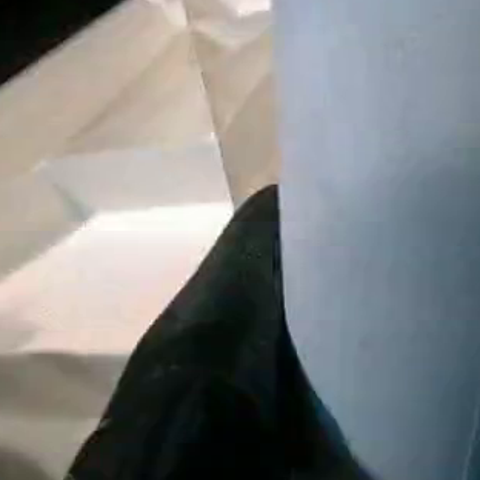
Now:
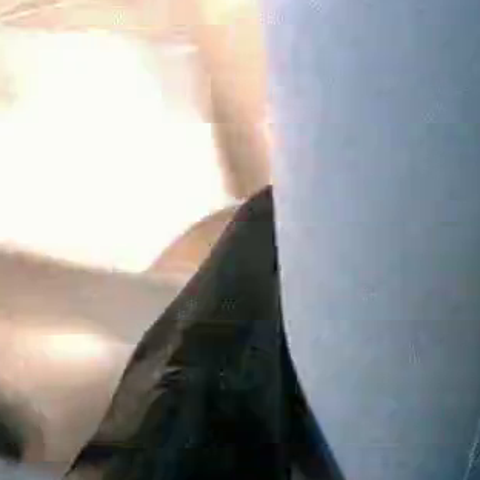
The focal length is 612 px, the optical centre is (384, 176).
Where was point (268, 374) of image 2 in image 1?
on the gripper
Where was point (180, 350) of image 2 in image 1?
on the gripper
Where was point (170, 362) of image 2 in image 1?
on the gripper
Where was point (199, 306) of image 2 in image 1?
on the gripper
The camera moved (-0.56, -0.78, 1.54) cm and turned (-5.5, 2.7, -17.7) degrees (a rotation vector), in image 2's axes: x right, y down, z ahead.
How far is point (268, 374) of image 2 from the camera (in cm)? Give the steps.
Match in image 1: it moves with the camera, so can't triangulate
Depth by eye ≈ 6.7 cm
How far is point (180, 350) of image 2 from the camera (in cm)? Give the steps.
Match in image 1: it moves with the camera, so can't triangulate
Depth by eye ≈ 6.5 cm
